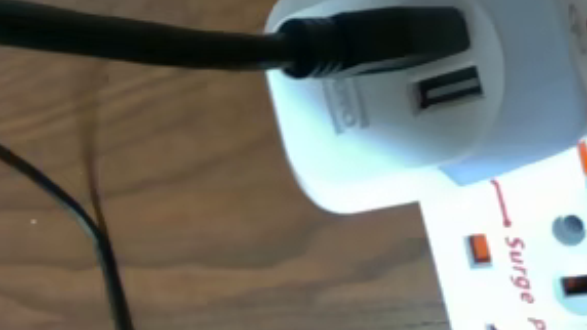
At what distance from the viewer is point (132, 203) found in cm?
26.5

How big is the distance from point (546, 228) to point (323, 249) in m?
0.09

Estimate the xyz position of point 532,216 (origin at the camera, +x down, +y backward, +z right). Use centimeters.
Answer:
(1.2, -14.4, 5.4)

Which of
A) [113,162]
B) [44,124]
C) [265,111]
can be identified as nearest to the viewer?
[265,111]

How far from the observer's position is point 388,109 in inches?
4.95

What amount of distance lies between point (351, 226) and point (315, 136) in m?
0.07

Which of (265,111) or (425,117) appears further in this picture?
(265,111)

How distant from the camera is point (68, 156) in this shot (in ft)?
0.93

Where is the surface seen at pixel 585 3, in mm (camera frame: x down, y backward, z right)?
(-34, -131, 61)

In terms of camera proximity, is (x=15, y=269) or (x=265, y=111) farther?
(x=15, y=269)

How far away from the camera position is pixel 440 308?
7.58 inches

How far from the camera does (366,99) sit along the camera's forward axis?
0.13m

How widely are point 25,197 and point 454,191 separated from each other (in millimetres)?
212

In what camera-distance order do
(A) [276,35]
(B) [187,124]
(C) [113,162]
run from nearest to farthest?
(A) [276,35], (B) [187,124], (C) [113,162]

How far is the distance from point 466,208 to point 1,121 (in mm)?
226

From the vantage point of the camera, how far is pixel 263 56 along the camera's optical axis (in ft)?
0.28

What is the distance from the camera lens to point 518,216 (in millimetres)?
146

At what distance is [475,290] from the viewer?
157 mm

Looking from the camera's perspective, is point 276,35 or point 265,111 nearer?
point 276,35

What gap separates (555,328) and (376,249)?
0.07m

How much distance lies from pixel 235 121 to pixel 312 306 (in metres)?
0.07

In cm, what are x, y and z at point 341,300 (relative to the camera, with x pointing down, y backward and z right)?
(4.3, -21.3, 1.6)

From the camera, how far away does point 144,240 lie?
0.27m
